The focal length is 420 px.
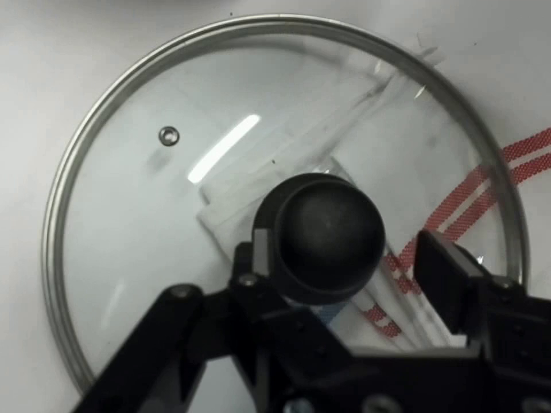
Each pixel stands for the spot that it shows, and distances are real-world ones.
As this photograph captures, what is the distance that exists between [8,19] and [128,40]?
58 mm

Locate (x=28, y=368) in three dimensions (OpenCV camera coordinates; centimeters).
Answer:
(-11.9, 7.9, 20.2)

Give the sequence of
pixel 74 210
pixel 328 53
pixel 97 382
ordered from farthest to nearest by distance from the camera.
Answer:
pixel 328 53 > pixel 74 210 > pixel 97 382

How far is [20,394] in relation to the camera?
0.654 ft

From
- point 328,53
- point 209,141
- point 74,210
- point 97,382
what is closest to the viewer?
point 97,382

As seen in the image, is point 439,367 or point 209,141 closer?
point 439,367

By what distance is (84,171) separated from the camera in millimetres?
219

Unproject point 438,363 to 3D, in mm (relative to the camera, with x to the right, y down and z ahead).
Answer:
(36, 35, 95)

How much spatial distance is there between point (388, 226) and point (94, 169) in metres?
0.156

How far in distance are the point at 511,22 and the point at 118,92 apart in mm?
294

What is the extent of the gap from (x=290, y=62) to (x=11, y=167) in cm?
16.7

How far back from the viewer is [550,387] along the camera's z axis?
7.8 centimetres

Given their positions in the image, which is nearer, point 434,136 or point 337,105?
point 434,136

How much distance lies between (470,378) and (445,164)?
0.522 ft

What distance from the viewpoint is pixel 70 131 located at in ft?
0.716

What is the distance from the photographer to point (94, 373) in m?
0.211

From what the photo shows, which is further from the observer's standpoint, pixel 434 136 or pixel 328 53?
pixel 328 53

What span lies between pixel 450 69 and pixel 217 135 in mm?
137

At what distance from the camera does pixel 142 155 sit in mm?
230

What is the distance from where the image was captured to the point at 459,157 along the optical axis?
0.233 m

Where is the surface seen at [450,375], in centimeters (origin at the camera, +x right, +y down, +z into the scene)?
(3.8, 3.6, 9.1)

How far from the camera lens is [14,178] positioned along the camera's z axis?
0.208m

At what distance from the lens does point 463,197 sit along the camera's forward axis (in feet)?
0.760
